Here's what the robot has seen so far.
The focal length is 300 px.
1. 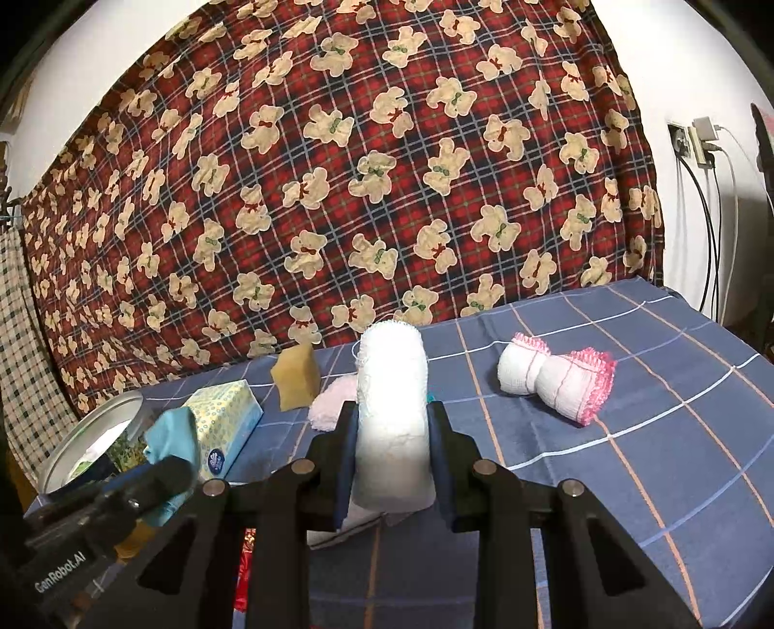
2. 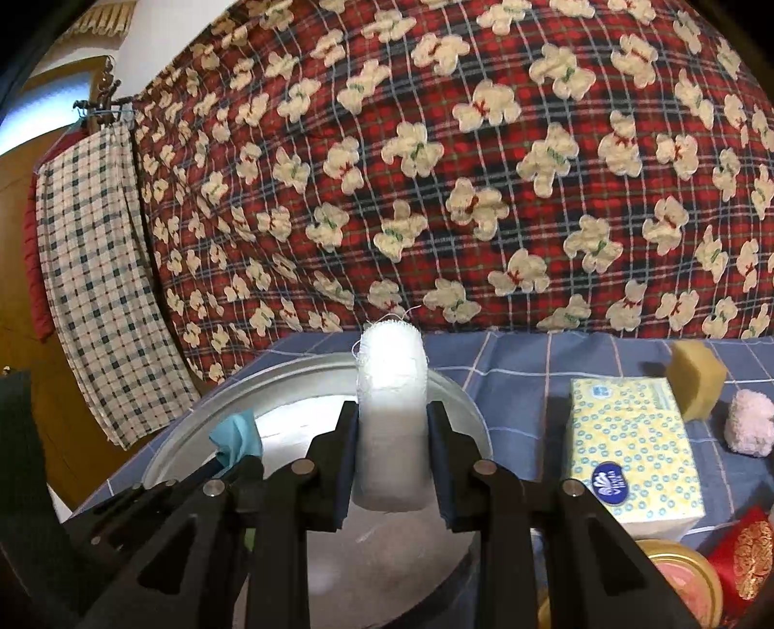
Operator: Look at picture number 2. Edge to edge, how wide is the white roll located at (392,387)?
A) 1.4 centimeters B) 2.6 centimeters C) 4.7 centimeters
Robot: B
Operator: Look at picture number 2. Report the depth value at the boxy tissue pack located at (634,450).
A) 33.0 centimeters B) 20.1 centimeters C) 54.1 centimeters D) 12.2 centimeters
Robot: D
